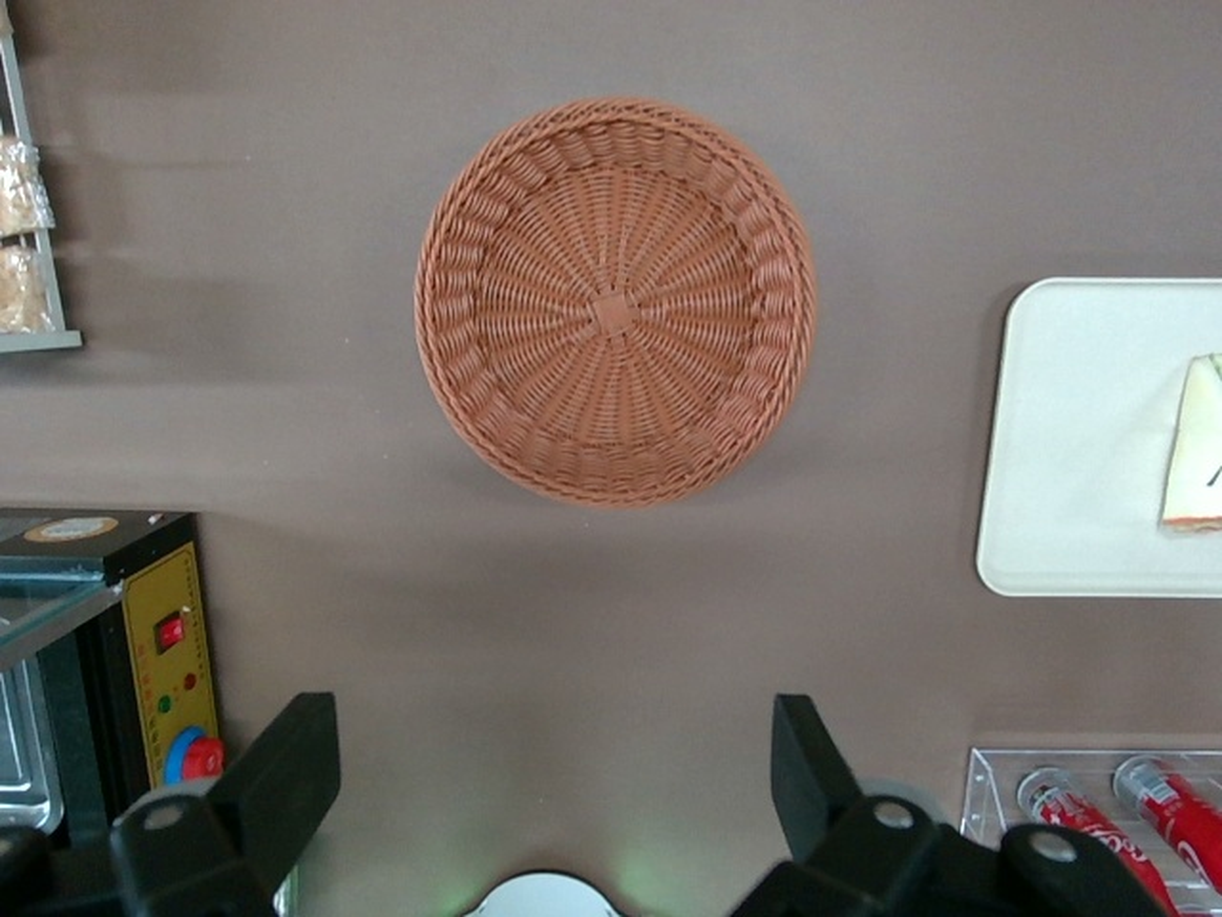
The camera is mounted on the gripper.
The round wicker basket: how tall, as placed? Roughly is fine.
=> 2 inches.
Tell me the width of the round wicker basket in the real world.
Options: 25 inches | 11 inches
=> 11 inches
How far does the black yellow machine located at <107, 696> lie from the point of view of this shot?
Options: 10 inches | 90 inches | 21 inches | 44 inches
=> 21 inches
